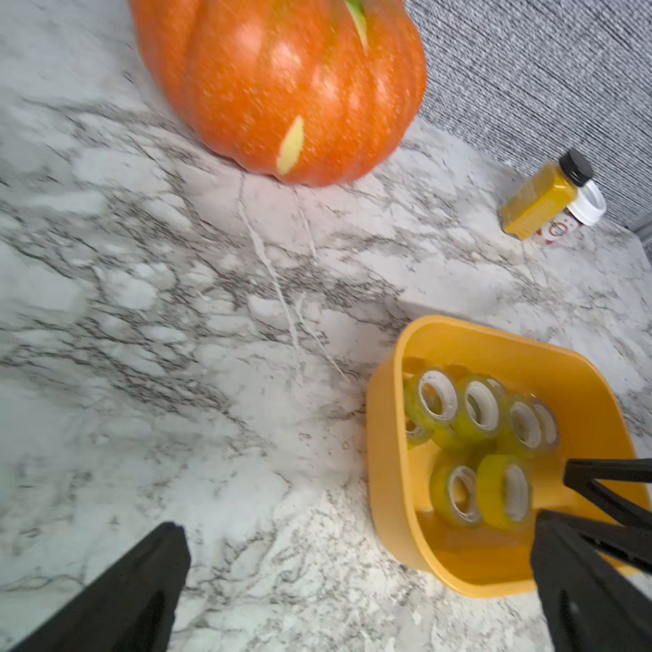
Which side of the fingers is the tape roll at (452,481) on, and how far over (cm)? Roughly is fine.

7 cm to the right

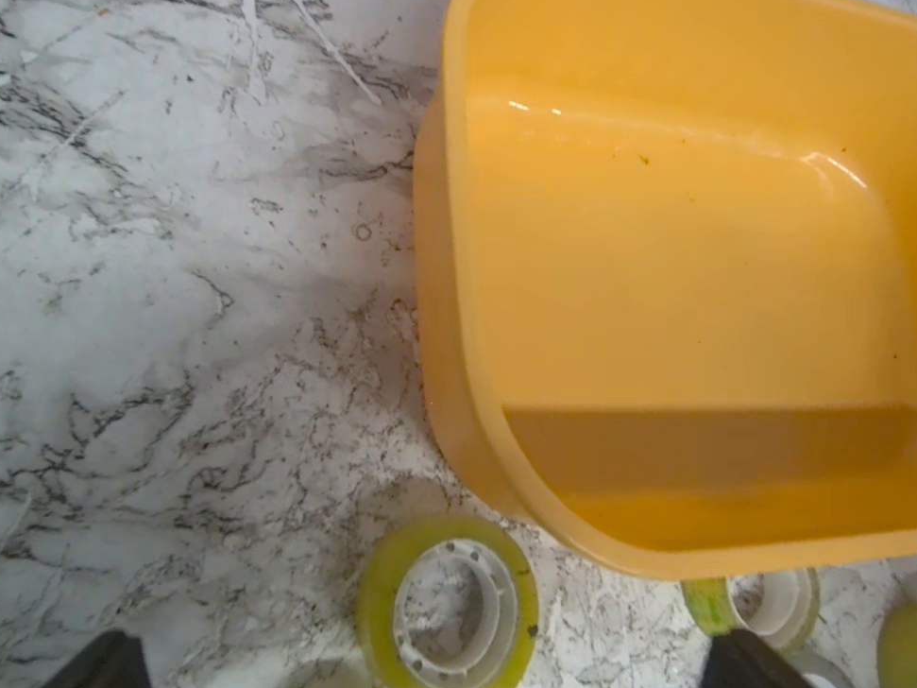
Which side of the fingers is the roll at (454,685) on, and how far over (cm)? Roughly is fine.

1 cm to the right

